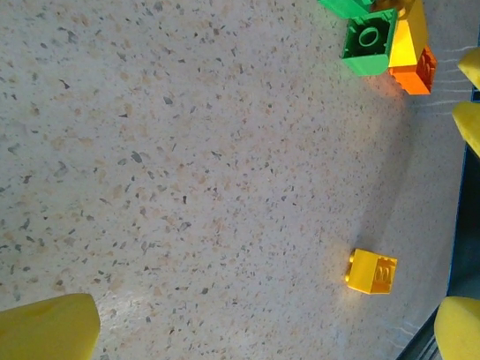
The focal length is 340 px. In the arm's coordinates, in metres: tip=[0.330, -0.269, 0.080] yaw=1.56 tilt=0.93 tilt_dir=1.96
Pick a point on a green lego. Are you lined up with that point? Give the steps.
Green lego: at (370, 35)
Spot straight below the gripper: (134, 257)
Gap right in the image ≈ 0.167 m
Gap up in the image ≈ 0.114 m
Image right, in the arm's axes = (cos(yaw), sin(yaw)) = (cos(1.56), sin(1.56)) = (0.011, 1.000)
Image up, in the arm's axes = (-sin(yaw), cos(yaw)) = (-1.000, 0.011)
Move = gap right × image right + gap up × image up = 0.167 × (0.011, 1.000) + 0.114 × (-1.000, 0.011) = (-0.112, 0.168) m
Target = tip + move = (0.330, -0.269) + (-0.112, 0.168) = (0.218, -0.101) m
Length of the move = √((-0.112)² + 0.168²) = 0.202 m
Lined up (within 0.02 m)? 0.202 ≥ 0.02, so no
